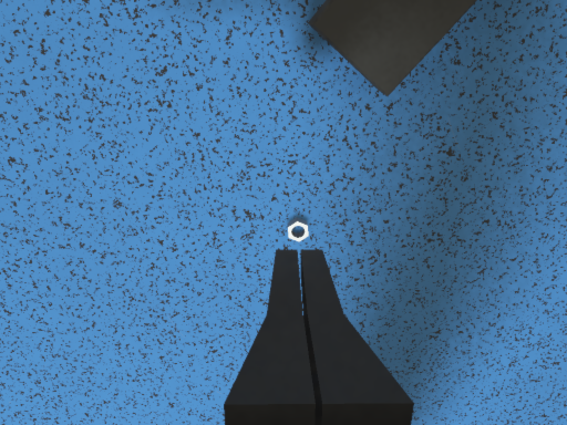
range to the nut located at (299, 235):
23 centimeters
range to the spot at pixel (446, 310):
25 centimeters
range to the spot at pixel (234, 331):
25 centimeters
